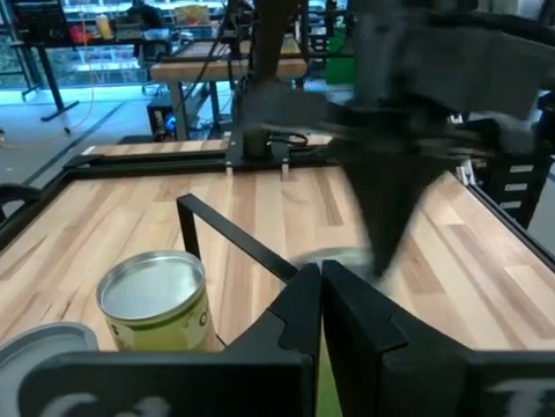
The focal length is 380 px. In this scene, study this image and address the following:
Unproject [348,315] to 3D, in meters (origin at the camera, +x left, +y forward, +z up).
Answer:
(-0.014, 0.075, -0.022)

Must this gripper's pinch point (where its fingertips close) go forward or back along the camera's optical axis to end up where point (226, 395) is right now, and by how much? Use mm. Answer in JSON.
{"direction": "back", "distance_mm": 73}

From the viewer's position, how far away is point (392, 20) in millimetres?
197

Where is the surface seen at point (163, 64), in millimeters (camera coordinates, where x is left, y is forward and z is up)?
(604, 1999, 765)

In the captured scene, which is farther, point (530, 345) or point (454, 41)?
point (530, 345)

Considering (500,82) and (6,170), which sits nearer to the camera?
(500,82)

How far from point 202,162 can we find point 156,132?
2103 millimetres

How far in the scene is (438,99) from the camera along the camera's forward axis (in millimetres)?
183

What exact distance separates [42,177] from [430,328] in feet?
10.877

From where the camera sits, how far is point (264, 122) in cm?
18.6

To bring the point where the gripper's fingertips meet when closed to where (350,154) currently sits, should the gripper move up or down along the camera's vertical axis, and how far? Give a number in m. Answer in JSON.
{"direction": "up", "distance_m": 0.052}

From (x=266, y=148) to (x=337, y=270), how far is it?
2.205ft

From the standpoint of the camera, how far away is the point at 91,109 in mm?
4399

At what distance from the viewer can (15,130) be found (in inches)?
152.26

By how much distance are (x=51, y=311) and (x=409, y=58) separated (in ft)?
1.458

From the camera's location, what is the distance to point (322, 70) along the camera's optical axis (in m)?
3.979

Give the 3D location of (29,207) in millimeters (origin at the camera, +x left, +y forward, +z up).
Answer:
(406, 615, 1)

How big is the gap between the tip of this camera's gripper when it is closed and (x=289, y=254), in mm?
392

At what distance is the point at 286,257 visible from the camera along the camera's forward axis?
1.621ft

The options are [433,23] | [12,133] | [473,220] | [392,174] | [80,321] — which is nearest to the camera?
[433,23]

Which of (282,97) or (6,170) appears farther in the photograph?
(6,170)

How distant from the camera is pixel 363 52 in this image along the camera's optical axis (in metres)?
0.216

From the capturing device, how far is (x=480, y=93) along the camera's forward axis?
0.165 metres

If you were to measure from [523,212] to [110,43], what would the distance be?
4034mm

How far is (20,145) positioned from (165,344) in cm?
406.1

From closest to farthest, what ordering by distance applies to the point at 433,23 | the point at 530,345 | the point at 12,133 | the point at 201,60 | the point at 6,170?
the point at 433,23 < the point at 530,345 < the point at 201,60 < the point at 6,170 < the point at 12,133

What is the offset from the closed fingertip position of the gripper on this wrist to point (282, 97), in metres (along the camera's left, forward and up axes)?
(0.009, 0.069, 0.073)
